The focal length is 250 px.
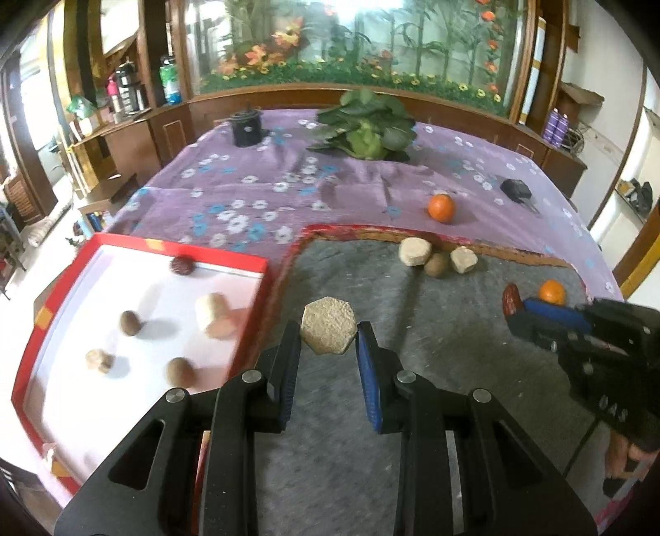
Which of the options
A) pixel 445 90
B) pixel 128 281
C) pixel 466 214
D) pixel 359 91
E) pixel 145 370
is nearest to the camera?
pixel 145 370

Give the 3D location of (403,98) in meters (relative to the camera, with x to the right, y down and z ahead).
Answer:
(0.366, -0.820, 0.981)

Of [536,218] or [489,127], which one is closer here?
[536,218]

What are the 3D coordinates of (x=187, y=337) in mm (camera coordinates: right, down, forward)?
(-113, 55, 179)

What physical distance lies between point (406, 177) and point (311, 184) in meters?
0.139

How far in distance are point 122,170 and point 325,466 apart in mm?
1813

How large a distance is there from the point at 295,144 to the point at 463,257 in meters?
0.348

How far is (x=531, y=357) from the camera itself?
16.8 centimetres

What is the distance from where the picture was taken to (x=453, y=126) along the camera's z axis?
105.8cm

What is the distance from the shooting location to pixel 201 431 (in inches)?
2.51

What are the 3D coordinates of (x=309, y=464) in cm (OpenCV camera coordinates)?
(-1.1, 12.0, 12.3)

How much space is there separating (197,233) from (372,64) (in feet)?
4.038

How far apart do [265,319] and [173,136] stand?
4.736 ft

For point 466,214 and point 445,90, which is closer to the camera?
point 466,214

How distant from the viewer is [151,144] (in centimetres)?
103.7

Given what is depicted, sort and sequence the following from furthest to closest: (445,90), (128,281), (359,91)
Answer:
(445,90) → (359,91) → (128,281)

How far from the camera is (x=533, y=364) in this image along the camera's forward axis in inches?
6.42

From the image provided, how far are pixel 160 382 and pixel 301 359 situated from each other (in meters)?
0.115

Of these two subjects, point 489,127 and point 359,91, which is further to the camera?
point 489,127

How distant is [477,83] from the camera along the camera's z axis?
0.899 metres

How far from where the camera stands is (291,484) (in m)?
0.113

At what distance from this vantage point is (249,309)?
173 millimetres

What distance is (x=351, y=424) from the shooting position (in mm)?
142
